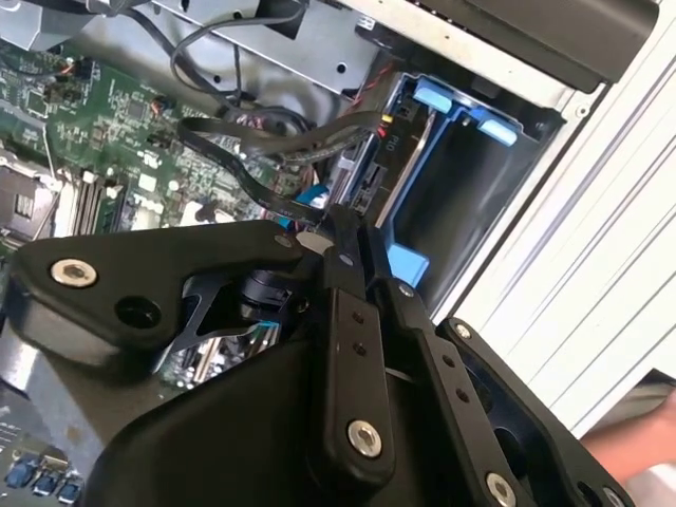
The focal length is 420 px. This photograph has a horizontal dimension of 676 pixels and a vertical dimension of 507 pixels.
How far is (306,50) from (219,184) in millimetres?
154

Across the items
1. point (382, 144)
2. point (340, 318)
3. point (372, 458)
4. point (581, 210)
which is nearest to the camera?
point (372, 458)

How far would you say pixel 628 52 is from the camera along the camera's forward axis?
15.6cm

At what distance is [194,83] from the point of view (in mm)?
329

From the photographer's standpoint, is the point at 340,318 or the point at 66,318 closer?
the point at 66,318

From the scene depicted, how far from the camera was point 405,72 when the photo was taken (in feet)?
0.588

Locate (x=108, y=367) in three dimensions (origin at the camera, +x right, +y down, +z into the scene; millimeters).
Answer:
(-36, 18, 66)

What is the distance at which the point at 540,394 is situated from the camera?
0.424 meters

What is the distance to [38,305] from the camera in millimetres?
63

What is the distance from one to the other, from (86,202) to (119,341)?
1.142 feet

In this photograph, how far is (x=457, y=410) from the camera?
7.9 cm

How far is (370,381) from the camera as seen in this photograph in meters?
0.077

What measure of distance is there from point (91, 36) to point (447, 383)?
14.65 inches

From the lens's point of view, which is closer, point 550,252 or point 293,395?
point 293,395

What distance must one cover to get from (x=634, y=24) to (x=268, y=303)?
0.167 m

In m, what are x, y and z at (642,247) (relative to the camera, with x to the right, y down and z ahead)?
(0.261, -0.003, 0.352)

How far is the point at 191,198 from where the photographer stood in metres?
0.355

